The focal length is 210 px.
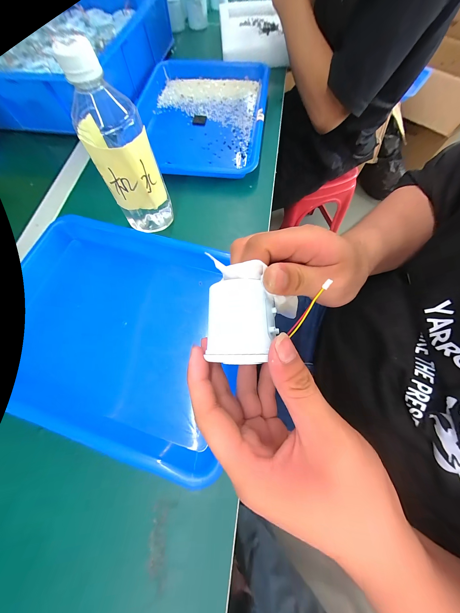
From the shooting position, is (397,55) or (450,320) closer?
(450,320)

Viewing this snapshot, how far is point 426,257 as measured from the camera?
234 mm

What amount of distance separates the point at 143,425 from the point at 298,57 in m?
1.029

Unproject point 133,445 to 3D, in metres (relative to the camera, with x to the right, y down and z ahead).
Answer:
(-0.097, 0.140, 0.208)

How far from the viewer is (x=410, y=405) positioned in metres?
0.203

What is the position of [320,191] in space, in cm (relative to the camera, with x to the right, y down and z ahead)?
(32.7, -41.4, 74.7)

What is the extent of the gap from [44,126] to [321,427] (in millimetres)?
652

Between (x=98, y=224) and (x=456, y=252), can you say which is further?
(x=98, y=224)

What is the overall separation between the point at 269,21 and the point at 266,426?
913 millimetres

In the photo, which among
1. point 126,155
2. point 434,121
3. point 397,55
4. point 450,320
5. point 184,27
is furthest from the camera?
point 434,121

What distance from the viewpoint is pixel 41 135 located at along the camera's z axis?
42.6 centimetres

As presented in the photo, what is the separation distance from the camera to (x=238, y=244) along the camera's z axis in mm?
162

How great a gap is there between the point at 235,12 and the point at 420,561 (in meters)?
0.984

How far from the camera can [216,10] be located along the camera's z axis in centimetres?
57.6

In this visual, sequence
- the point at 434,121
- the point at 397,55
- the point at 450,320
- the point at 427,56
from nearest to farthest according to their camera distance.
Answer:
the point at 450,320, the point at 397,55, the point at 427,56, the point at 434,121

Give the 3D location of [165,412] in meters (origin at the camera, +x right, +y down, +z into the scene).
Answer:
(-0.072, 0.118, 0.231)

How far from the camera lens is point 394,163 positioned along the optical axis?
3.864 feet

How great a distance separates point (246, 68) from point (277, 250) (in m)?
0.554

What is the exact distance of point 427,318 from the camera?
209 millimetres

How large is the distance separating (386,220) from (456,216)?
0.192ft

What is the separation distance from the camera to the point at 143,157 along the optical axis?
232mm

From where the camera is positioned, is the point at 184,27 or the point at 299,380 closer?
the point at 299,380

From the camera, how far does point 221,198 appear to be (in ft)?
1.147
